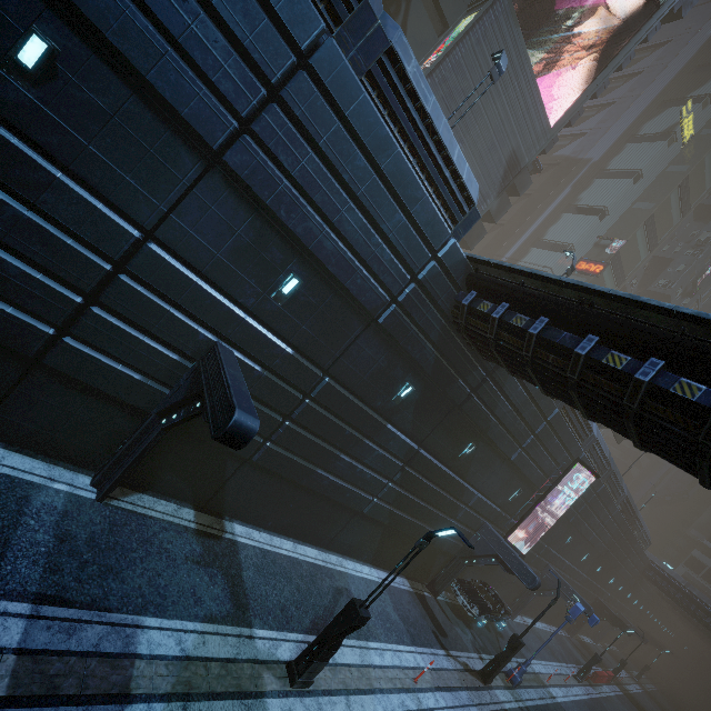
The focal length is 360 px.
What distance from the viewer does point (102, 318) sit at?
8000 mm

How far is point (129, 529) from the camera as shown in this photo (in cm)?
899

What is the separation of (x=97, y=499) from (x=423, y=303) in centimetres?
1061

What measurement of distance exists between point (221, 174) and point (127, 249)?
8.66ft

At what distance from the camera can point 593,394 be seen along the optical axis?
8.38 meters

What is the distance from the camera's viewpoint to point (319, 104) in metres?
8.12

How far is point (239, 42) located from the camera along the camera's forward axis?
711cm

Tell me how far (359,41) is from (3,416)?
1194 centimetres

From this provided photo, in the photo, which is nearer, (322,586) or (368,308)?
(368,308)

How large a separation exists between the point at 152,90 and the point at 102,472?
884 cm

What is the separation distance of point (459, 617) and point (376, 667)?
10.7 meters

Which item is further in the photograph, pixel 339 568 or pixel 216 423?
pixel 339 568

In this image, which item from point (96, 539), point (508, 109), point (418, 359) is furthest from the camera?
point (508, 109)

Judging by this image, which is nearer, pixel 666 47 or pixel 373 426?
pixel 373 426

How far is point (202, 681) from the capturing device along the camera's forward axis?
24.1 feet

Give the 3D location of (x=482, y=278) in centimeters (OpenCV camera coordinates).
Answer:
(410, -249, 1145)

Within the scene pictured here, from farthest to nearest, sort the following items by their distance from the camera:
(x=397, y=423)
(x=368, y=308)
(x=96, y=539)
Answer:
1. (x=397, y=423)
2. (x=368, y=308)
3. (x=96, y=539)

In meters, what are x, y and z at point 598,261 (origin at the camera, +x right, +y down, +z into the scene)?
(28.96, -11.20, 42.41)

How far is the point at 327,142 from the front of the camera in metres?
8.51

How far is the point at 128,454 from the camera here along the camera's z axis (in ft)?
30.2

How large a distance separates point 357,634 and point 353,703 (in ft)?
8.03

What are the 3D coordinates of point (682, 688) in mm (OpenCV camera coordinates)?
(73337, 74583, 79688)

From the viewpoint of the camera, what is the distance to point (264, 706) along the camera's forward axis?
312 inches
